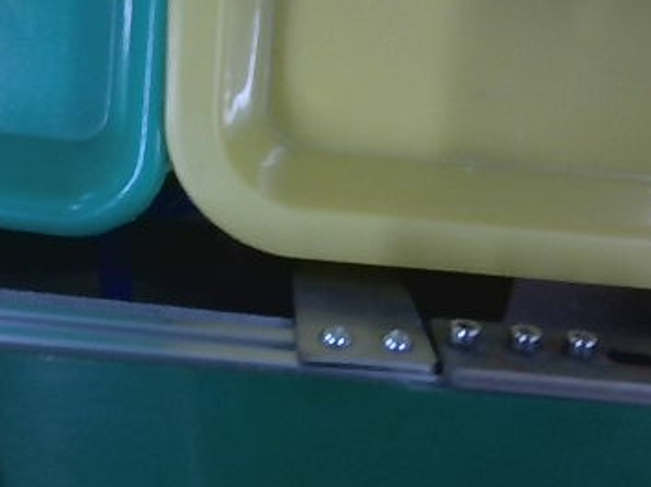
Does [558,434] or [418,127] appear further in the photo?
[418,127]

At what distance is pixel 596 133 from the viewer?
0.252 metres

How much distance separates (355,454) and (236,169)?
3.10 inches

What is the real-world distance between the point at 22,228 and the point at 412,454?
0.397 ft

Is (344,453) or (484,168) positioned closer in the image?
(344,453)

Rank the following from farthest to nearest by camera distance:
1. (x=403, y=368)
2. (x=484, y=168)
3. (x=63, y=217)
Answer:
1. (x=484, y=168)
2. (x=63, y=217)
3. (x=403, y=368)

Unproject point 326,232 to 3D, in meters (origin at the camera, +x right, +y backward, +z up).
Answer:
(0.000, -0.230, 0.003)

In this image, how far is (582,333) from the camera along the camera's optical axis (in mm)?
215

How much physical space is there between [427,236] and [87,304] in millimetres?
92

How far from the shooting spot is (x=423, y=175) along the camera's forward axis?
9.77 inches

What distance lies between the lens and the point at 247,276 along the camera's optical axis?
0.872 ft

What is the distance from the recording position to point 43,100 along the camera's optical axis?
242mm

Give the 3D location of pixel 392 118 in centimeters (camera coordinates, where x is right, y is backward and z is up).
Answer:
(1.9, -24.8, 3.6)

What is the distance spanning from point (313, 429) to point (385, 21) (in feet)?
0.369

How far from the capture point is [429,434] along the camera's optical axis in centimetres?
20.7

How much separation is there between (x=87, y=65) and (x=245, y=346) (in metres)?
0.095

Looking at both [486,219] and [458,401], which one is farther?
[486,219]

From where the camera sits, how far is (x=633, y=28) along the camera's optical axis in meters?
0.242

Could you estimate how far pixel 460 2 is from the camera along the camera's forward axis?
23.7 cm

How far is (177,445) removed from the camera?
20.7cm

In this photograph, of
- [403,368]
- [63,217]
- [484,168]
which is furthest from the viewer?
[484,168]

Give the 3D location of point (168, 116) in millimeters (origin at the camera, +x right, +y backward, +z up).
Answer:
(-40, -218, 33)

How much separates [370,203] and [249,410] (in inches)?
2.64
